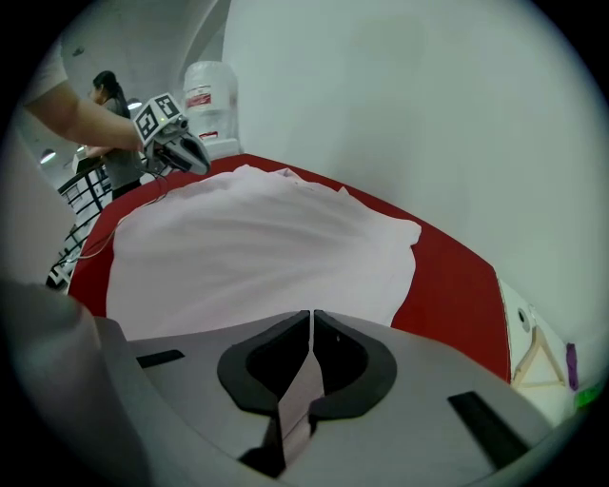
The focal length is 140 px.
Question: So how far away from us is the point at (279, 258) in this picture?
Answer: About 0.173 metres

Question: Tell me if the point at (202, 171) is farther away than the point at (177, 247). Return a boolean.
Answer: True

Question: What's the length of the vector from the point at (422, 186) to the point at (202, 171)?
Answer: About 0.513 metres

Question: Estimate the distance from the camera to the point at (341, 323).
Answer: About 0.084 metres

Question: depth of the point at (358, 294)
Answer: About 0.139 metres

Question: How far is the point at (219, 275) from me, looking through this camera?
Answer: About 0.144 metres

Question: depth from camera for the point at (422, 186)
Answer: About 0.300 metres

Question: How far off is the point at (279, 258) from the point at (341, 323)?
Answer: About 0.111 metres

